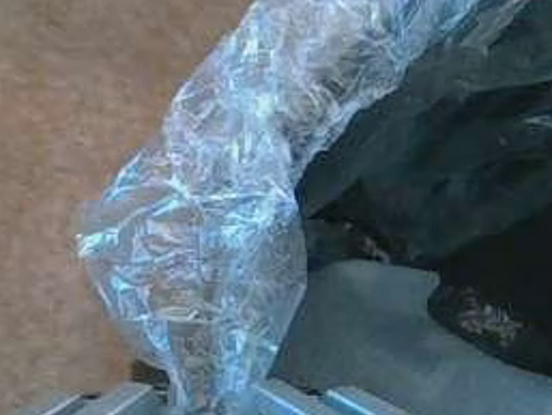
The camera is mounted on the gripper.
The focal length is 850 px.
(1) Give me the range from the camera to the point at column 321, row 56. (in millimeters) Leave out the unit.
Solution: 172
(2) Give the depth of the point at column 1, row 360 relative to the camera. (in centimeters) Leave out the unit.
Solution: 44.2
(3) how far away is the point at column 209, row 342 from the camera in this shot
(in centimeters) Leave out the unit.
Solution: 17.1
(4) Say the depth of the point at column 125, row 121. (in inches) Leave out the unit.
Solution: 20.7
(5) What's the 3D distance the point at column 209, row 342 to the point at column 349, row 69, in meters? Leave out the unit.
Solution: 0.061
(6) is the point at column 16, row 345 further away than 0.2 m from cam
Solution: Yes.
